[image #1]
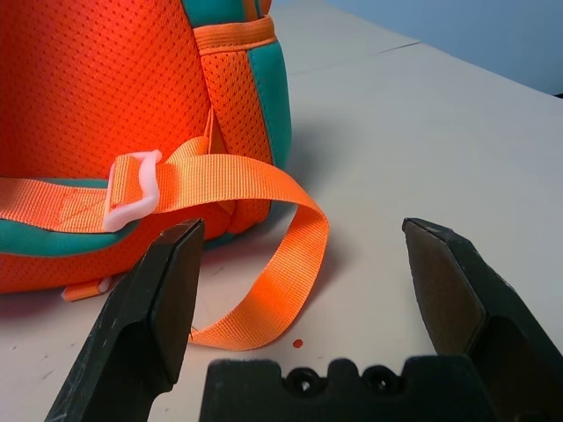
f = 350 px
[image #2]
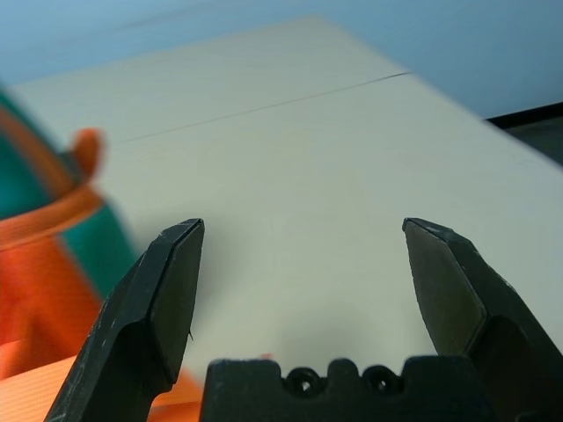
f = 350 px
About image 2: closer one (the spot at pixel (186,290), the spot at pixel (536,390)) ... the spot at pixel (536,390)
